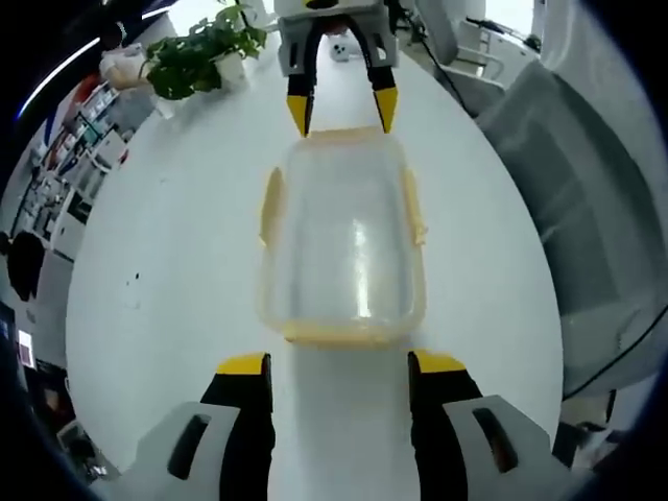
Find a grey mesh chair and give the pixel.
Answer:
(583,208)

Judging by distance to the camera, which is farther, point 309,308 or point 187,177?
point 187,177

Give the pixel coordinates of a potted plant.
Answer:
(198, 57)

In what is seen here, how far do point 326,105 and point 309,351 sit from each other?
383mm

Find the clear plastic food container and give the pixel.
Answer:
[339, 235]

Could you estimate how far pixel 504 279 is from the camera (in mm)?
188

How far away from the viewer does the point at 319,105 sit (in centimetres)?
34.0

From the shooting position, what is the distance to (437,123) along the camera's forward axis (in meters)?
0.29

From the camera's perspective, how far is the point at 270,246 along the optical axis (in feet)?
0.77

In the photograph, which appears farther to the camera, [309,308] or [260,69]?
[260,69]

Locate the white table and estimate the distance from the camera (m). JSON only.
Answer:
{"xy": [157, 261], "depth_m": 0.255}

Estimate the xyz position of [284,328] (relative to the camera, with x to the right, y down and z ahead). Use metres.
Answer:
(-0.052, 0.073, 0.199)

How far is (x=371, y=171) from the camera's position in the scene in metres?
0.26

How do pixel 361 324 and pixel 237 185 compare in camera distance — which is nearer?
pixel 361 324

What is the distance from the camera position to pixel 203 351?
0.20 meters

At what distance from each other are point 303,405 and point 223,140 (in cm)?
43.6

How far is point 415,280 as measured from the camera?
0.20 metres

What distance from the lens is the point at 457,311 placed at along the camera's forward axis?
0.18m

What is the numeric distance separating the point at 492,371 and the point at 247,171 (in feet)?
1.28

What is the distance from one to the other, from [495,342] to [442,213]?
0.495 ft

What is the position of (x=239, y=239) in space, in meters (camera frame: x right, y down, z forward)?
(-0.119, -0.015, 0.246)
